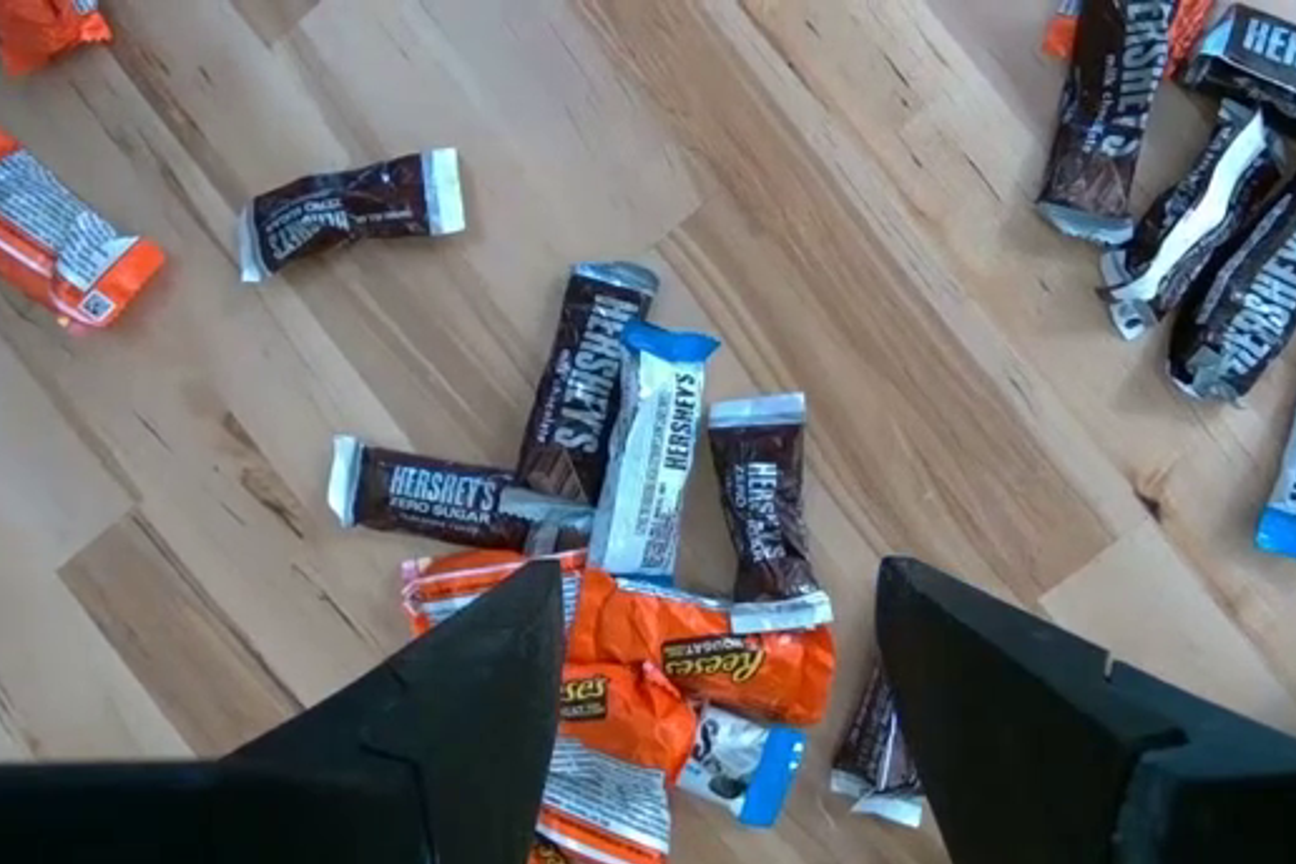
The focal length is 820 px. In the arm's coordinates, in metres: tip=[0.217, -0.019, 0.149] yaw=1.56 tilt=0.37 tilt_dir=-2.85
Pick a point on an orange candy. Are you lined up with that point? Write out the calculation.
Orange candy: pixel (691, 666)
Spot straight below the gripper: (743, 509)
Gap right in the image ≈ -0.016 m
Gap up in the image ≈ -0.048 m
Image right, in the arm's axes = (cos(yaw), sin(yaw)) = (cos(1.56), sin(1.56)) = (0.011, 1.000)
Image up, in the arm's axes = (-sin(yaw), cos(yaw)) = (-1.000, 0.011)
Move = gap right × image right + gap up × image up = -0.016 × (0.011, 1.000) + (-0.048) × (-1.000, 0.011) = (0.048, -0.017) m
Goal = tip + move = (0.217, -0.019) + (0.048, -0.017) = (0.265, -0.036) m
Length of the move = √(0.048² + (-0.017)²) = 0.051 m
Lined up (within 0.02 m)? 0.051 ≥ 0.02, so no
